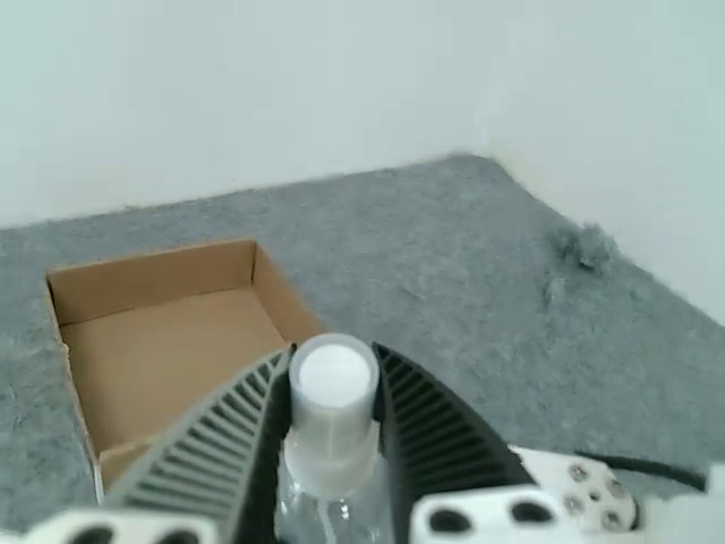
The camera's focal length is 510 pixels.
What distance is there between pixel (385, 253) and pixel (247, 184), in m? 0.178 m.
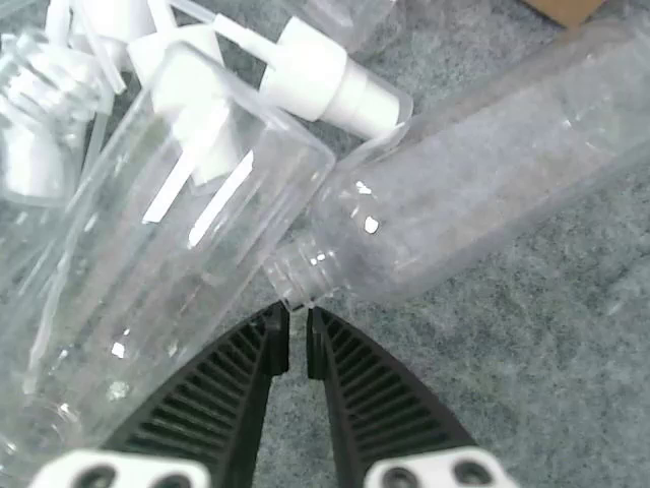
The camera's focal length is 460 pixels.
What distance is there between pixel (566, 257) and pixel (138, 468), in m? 0.141 m.
